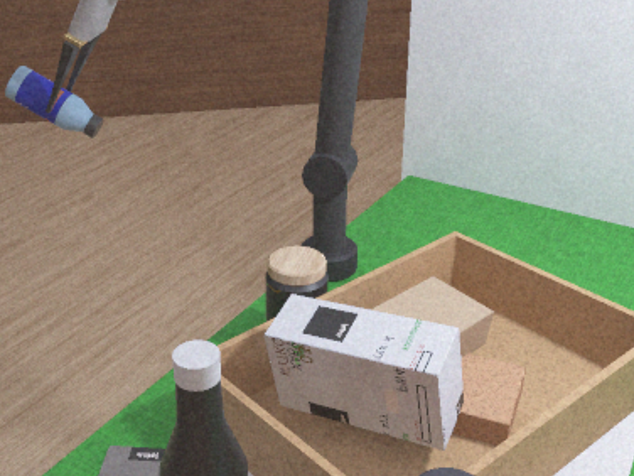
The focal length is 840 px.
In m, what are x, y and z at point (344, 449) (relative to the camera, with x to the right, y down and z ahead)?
(0.025, 0.193, 0.784)

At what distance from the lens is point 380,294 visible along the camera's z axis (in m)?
0.934

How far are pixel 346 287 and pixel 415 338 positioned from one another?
17.5 cm

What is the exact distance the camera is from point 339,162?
0.971 m

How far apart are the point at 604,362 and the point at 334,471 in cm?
37.4

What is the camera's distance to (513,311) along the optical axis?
3.178 ft

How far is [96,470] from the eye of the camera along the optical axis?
29.86 inches

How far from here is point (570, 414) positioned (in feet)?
2.445

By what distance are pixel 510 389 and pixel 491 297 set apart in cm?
18.1

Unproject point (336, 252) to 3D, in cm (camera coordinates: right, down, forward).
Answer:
(2.3, 1.7, 104.2)

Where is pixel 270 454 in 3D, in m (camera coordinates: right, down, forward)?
(-0.040, 0.183, 0.719)

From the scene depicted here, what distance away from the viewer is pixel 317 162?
3.203ft

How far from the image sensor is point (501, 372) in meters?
0.845

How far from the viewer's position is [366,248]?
1.123 meters

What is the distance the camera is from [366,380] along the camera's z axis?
0.734m
